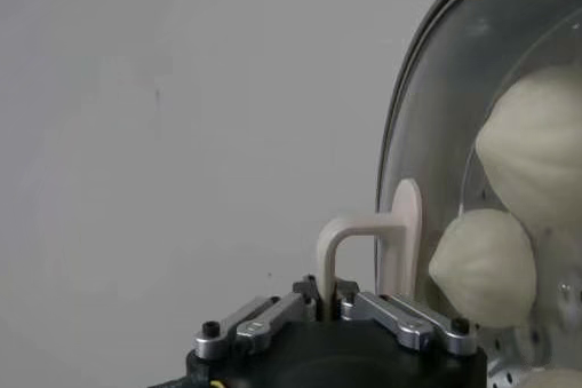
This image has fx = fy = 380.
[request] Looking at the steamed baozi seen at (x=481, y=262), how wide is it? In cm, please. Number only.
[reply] 6.5
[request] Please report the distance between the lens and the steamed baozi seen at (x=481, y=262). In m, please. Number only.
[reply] 0.234
